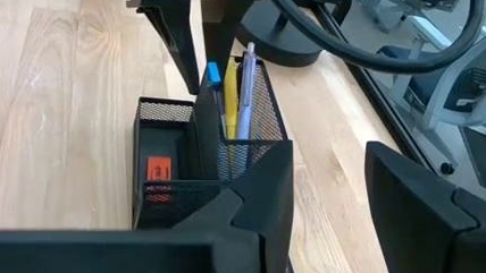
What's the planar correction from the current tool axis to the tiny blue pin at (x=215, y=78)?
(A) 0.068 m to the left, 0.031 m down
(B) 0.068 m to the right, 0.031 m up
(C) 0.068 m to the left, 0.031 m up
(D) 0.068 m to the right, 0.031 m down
(A)
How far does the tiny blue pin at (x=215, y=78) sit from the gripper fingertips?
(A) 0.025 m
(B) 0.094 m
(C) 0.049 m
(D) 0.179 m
(D)
